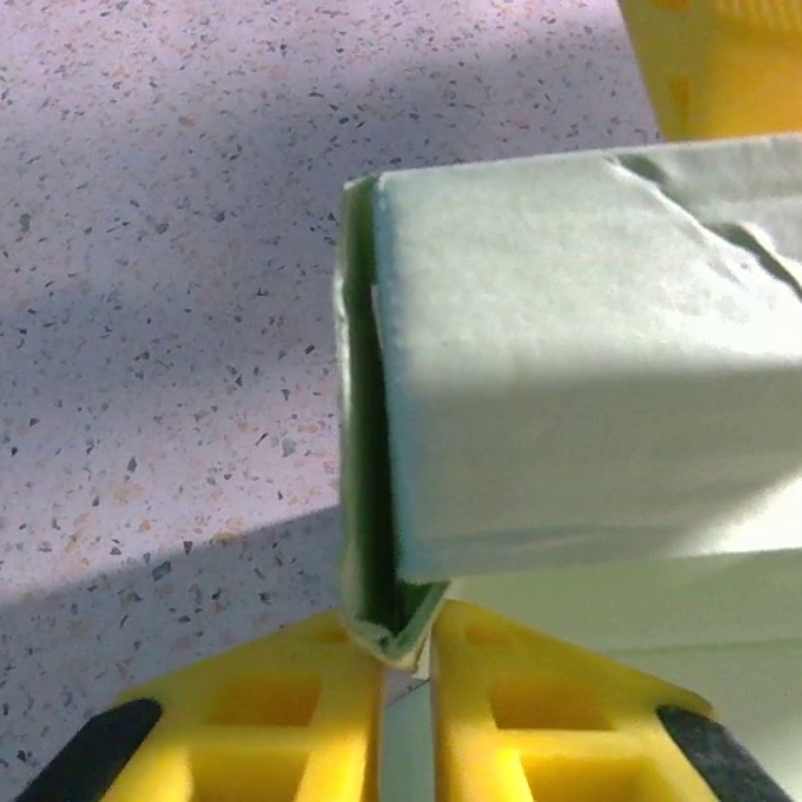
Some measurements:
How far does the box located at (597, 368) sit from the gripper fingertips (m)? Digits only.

0.057

